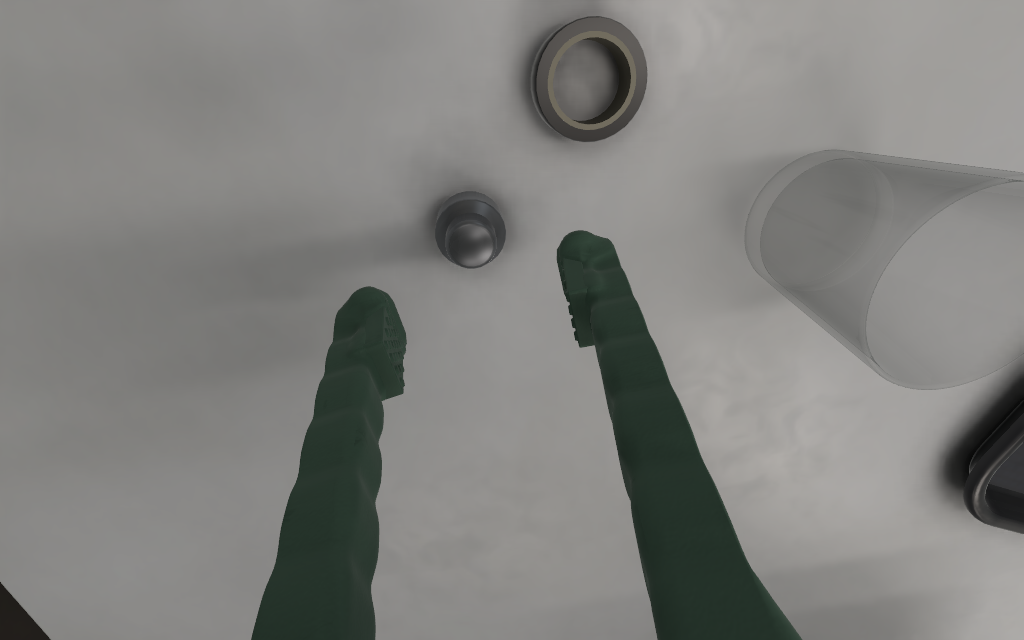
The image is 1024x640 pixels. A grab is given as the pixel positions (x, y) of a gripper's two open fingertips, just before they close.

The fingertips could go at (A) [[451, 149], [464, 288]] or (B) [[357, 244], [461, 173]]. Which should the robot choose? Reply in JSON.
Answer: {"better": "A", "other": "slips"}

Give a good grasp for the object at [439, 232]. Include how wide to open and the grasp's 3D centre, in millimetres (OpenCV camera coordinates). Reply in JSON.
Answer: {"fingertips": [[413, 224], [527, 222]], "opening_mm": 52, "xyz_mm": [-19, -44, 233]}

